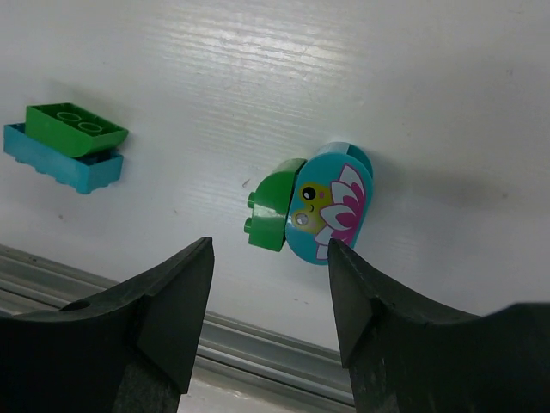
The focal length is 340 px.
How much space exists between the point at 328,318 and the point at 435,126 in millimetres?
141

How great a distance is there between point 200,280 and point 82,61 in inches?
6.97

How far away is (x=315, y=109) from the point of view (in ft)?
0.616

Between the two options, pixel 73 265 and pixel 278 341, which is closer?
pixel 278 341

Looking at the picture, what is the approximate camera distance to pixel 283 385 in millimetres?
275

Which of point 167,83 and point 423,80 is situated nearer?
point 423,80

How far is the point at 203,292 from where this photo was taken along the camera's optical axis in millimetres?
133

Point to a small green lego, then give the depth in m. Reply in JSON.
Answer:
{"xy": [275, 207], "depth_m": 0.179}

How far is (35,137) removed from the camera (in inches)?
8.04

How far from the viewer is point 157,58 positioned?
201 millimetres

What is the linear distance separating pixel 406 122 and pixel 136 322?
0.521 ft

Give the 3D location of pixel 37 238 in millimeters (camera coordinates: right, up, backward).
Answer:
(-206, -29, -280)

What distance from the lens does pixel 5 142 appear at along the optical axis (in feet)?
0.696

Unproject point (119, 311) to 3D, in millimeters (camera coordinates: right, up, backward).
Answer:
(-35, -23, -71)

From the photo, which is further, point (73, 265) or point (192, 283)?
point (73, 265)

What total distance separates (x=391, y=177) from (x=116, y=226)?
0.655 ft

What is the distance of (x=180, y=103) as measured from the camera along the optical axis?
20.7 cm

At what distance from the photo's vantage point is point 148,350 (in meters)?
0.081
